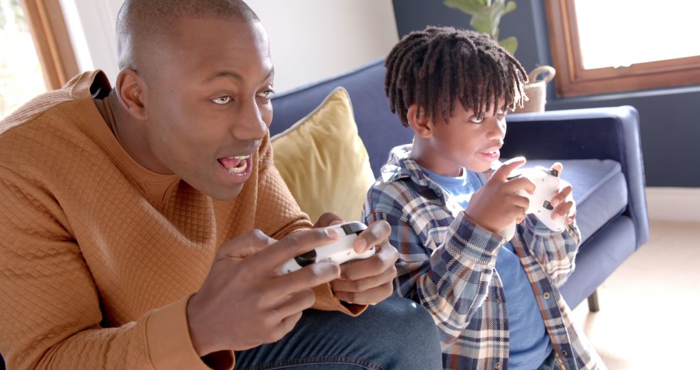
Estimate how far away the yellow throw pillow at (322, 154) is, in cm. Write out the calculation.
Opposite edges: (320, 103), (359, 220)
Actual size ~ 31.0 cm
Size in pixels = sqrt((359 - 320)**2 + (220 - 103)**2) = 123 px
Focal length ~ 690 px
Distance = focal length * actual size / size in pixels = 690 * 31.0 / 123 = 173.9 cm
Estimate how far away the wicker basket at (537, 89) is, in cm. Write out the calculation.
Opposite edges: (546, 65), (529, 113)
Actual size ~ 18.9 cm
Size in pixels = sqrt((546 - 529)**2 + (113 - 65)**2) = 51 px
Distance = focal length * actual size / size in pixels = 690 * 18.9 / 51 = 255.7 cm
